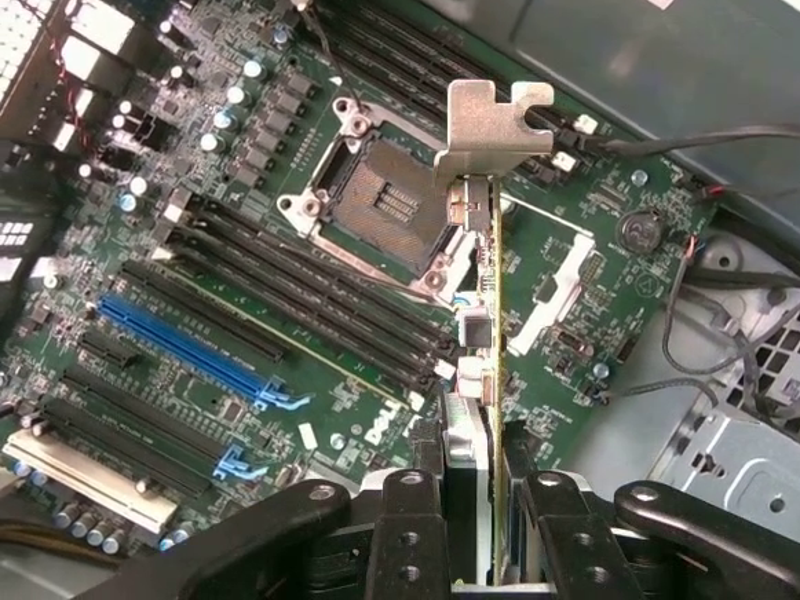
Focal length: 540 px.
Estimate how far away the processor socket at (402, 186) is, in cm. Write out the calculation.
Real size ≈ 7.5 cm
Edges: (353, 266), (432, 139)
Apparent size = √((432 - 353)² + (266 - 139)²) = 150 px
Depth = focal length × real size / apparent size = 540 × 7.5 / 150 = 27.0 cm
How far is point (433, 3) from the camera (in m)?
0.264
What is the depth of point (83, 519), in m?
0.274
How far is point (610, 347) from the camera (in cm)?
28.1
